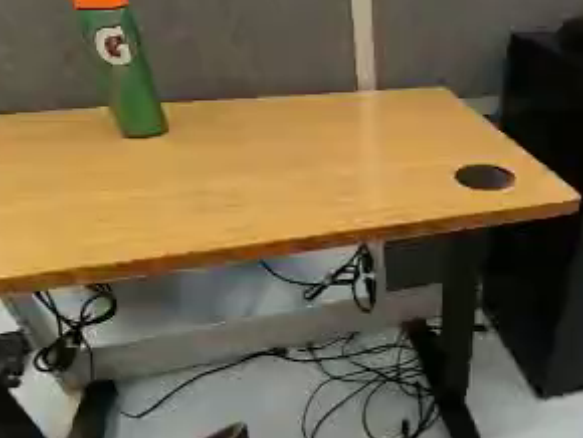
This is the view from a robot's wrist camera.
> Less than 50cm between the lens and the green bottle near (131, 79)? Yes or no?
no
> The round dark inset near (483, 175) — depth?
69.0cm
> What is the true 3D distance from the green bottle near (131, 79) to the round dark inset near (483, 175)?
56.2cm
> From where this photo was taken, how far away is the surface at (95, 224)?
67.9cm
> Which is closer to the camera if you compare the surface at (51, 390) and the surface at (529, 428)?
the surface at (529, 428)
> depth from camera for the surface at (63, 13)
108.1cm
